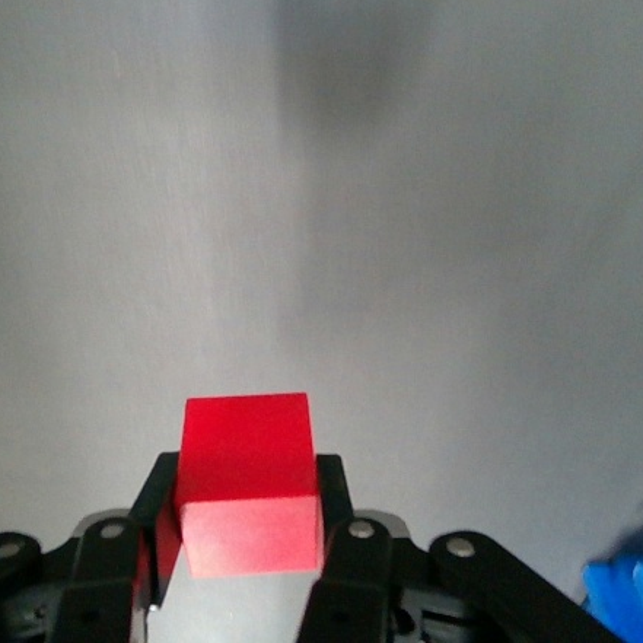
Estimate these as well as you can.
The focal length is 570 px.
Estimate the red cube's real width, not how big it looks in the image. ~33 mm
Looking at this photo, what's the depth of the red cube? ~129 mm
